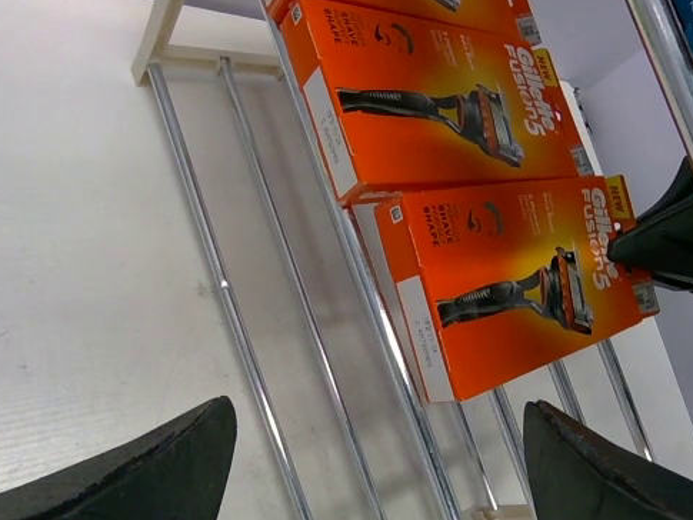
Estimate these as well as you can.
**Question:** Is the chrome bars located at x=245, y=339 farther left than the robot hand? Reply YES or NO.
**Answer:** YES

**Question:** Hey, can you tell whether the gripper is left or right of the orange boxes located at x=510, y=282 in this picture?
**Answer:** left

**Question:** In camera depth, does carrying the orange boxes located at x=510, y=282 to the chrome bars located at x=245, y=339 take it farther from the lens or closer to the lens?
**Answer:** farther

